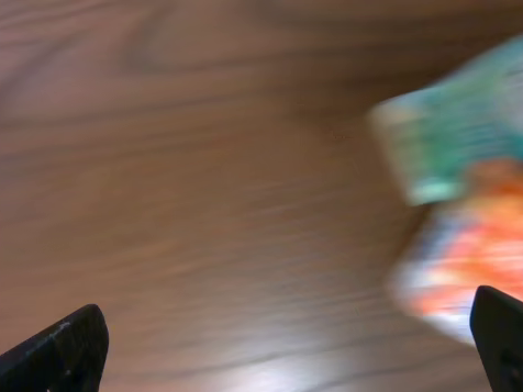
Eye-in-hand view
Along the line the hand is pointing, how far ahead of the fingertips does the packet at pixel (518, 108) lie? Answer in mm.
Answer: 86 millimeters.
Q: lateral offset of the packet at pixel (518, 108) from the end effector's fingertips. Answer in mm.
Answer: Right: 104 millimeters.
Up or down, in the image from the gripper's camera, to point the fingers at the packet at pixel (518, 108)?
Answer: Up.
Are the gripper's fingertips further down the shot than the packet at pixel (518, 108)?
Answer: Yes.
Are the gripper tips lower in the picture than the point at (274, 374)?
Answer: No.
